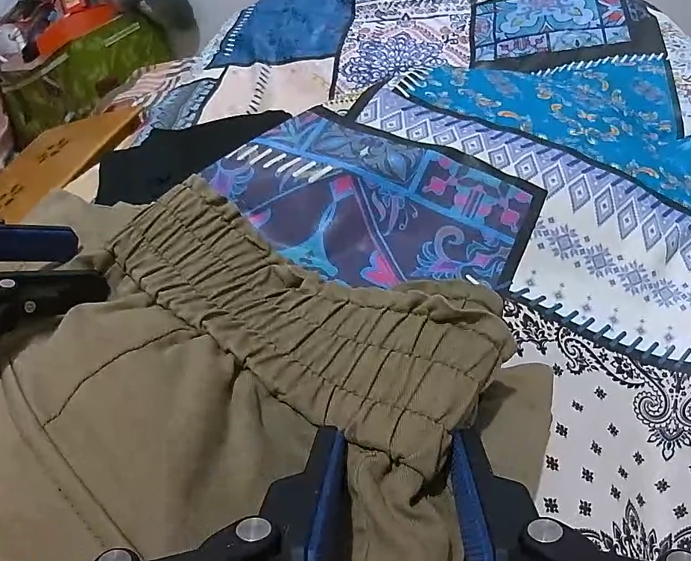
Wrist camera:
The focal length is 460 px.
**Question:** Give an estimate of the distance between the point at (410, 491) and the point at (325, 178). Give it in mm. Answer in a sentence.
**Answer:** A straight line from the point at (410, 491) to the point at (325, 178) would be 185mm long.

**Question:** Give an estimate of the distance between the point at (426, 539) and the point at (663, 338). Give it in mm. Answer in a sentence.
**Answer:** A straight line from the point at (426, 539) to the point at (663, 338) would be 194mm long.

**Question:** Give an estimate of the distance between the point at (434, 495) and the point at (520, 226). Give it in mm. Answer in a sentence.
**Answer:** A straight line from the point at (434, 495) to the point at (520, 226) would be 177mm long.

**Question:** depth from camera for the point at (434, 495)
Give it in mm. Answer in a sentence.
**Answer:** The estimated depth of the point at (434, 495) from the camera is 108mm.

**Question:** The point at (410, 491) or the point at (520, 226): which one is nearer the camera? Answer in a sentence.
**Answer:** Comparing the point at (410, 491) with the point at (520, 226), the nearer to the camera is the point at (410, 491).

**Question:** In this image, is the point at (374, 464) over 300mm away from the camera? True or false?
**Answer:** False.

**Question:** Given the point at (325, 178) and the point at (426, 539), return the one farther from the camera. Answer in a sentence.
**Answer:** For the point at (325, 178) versus the point at (426, 539), the deeper object is the point at (325, 178).

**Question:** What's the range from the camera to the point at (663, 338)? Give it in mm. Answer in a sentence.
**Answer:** The distance between the lens and the point at (663, 338) is 208mm.

